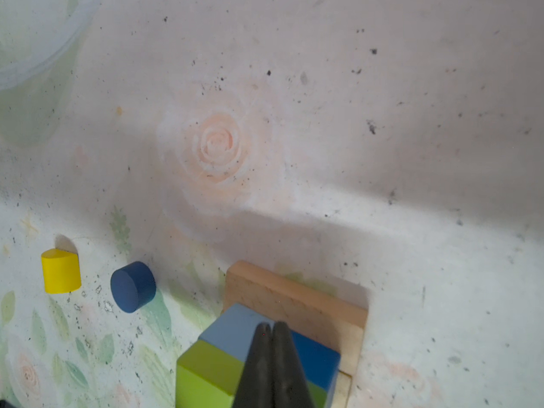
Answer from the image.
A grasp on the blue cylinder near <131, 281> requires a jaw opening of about 3 centimeters.
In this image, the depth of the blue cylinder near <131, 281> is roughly 20 centimeters.
